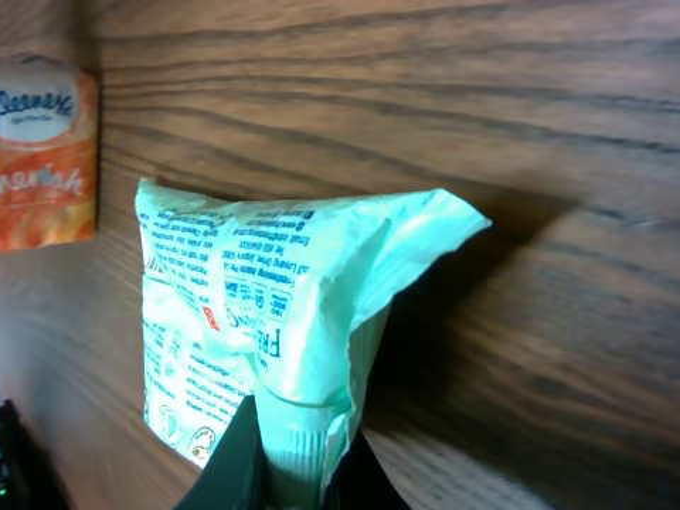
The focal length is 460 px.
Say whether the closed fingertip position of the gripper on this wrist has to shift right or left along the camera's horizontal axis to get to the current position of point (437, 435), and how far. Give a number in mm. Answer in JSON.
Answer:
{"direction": "right", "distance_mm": 28}

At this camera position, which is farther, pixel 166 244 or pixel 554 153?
pixel 166 244

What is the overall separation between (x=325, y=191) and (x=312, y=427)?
0.054 metres

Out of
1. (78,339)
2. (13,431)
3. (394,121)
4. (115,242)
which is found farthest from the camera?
(13,431)

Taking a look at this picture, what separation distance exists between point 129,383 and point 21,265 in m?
0.191

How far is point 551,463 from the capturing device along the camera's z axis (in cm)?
8.2

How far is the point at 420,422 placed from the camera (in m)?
0.099

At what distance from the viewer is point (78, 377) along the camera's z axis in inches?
10.97

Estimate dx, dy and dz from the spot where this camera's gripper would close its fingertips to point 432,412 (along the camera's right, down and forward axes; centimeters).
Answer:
(2.7, -0.2, 0.2)

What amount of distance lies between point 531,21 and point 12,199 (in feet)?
0.628

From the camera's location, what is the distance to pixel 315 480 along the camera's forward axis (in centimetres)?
7.0

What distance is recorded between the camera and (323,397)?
0.068 metres

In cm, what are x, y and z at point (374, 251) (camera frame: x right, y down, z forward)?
(0.5, -0.1, 6.7)

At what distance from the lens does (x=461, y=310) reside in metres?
0.088

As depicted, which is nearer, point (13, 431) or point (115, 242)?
point (115, 242)

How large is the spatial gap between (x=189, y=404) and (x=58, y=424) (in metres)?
0.302

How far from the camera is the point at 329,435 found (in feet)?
0.226

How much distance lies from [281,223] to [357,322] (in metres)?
0.021

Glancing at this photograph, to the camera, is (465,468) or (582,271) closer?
(582,271)

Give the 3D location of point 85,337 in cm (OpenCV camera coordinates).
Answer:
(-14.7, 4.8, 25.3)

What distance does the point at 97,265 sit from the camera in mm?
218

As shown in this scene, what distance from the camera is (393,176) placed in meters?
0.092

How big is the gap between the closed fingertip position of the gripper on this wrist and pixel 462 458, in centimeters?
3.3

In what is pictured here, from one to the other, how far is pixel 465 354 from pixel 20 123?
0.570 ft

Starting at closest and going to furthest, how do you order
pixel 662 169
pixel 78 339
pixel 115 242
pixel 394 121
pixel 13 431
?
pixel 662 169
pixel 394 121
pixel 115 242
pixel 78 339
pixel 13 431

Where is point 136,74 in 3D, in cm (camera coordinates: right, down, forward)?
(-7.2, -6.4, 15.5)

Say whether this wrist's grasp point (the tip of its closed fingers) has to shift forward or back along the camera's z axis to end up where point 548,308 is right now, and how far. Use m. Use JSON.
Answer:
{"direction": "back", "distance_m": 0.018}
